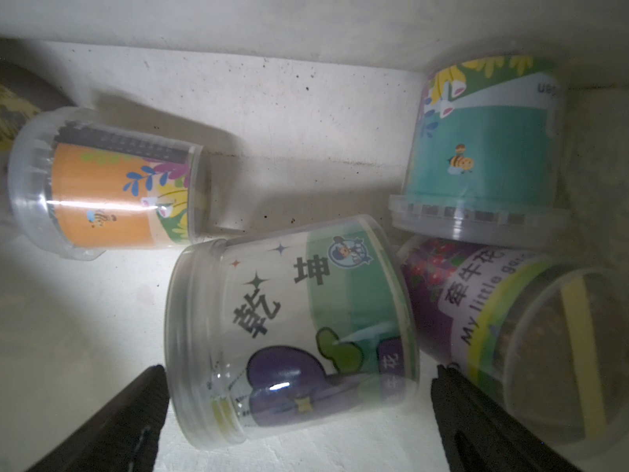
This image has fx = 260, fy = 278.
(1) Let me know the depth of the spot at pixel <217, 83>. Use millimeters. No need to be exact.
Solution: Roughly 126 mm.
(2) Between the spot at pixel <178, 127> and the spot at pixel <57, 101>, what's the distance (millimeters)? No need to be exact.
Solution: Roughly 57 mm.
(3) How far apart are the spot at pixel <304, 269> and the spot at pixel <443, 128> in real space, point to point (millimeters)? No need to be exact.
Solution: Roughly 77 mm.
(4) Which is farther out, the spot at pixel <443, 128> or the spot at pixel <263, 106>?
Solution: The spot at pixel <263, 106>.
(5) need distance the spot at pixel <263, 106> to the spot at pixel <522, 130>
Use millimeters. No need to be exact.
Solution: Roughly 109 mm.
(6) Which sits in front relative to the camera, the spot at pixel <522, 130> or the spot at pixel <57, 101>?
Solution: The spot at pixel <522, 130>.
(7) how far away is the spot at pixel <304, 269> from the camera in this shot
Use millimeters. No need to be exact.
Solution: Roughly 94 mm.
